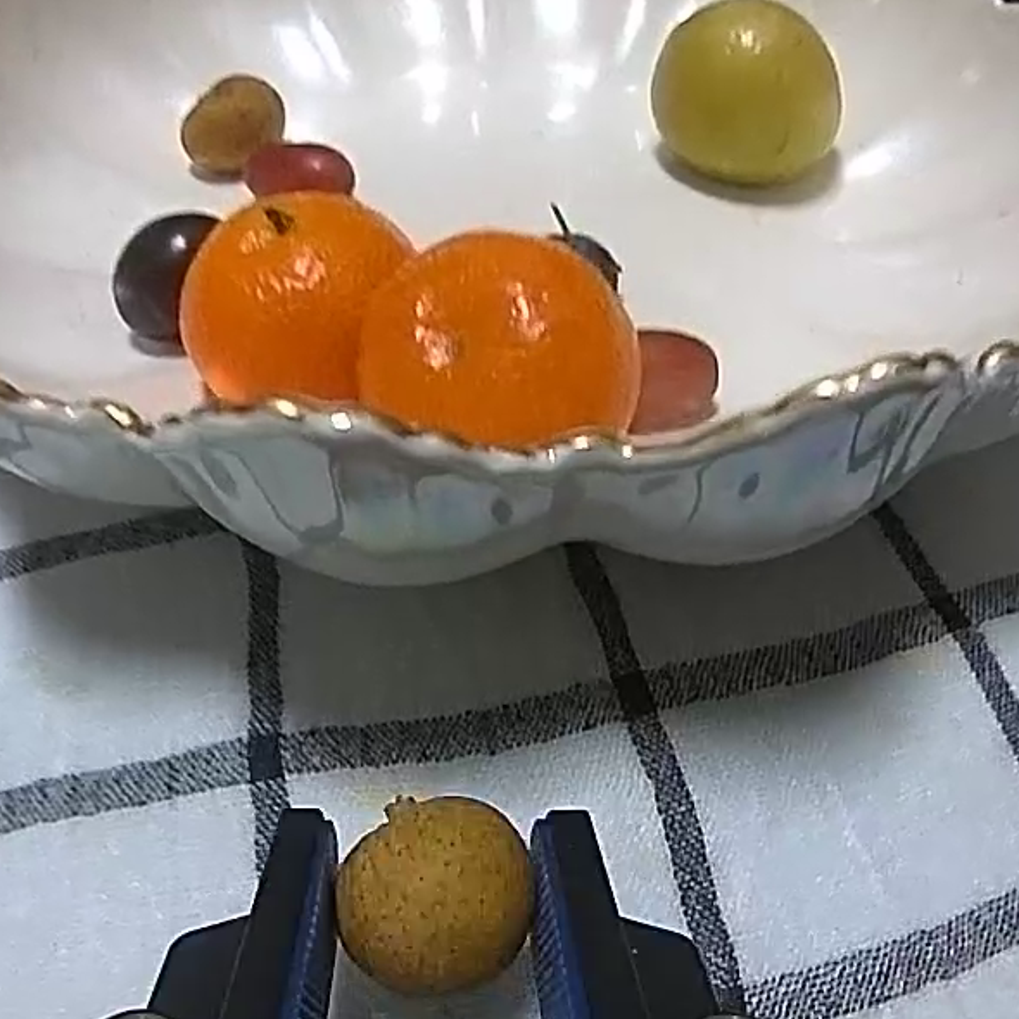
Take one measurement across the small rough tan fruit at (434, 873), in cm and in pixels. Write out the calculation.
Real size ≈ 2.3 cm
Opposite edges: (434, 797), (434, 997)
Apparent size = 997 - 797 = 200 px
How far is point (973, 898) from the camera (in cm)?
13.6
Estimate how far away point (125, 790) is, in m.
0.160
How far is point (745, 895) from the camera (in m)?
0.142
